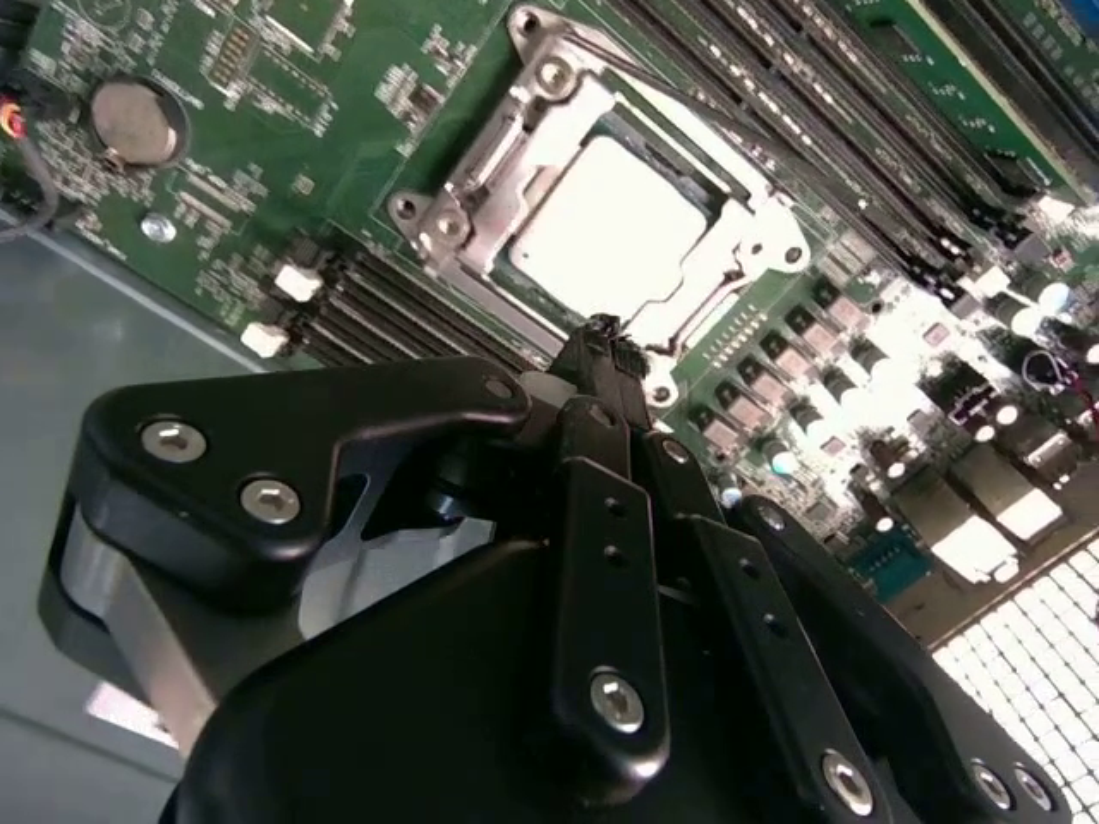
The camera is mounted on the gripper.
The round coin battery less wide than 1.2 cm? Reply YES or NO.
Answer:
NO
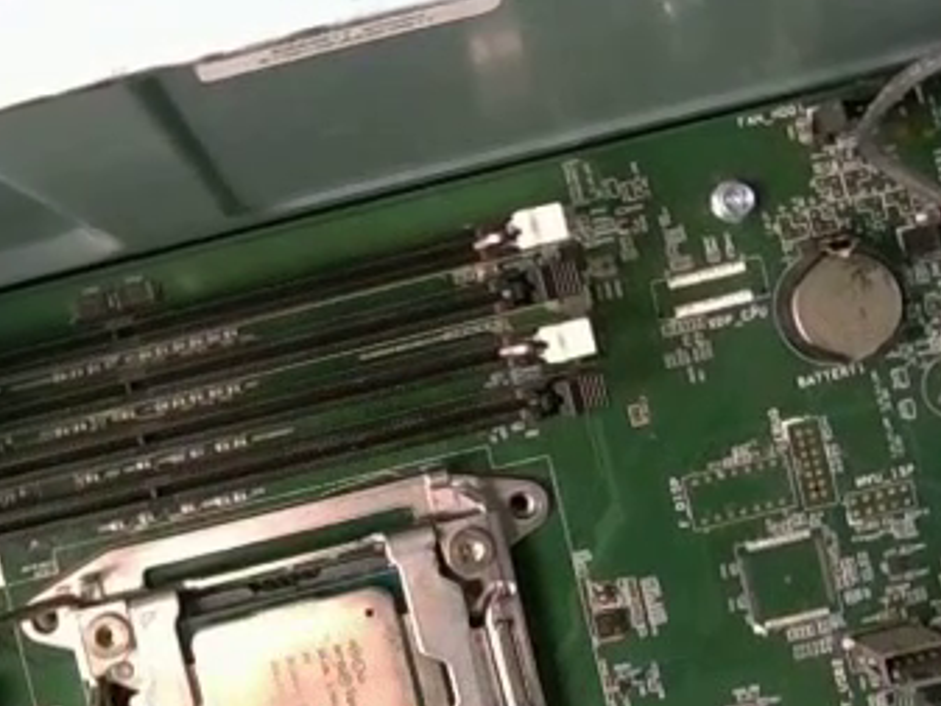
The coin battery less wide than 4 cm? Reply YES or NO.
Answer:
YES
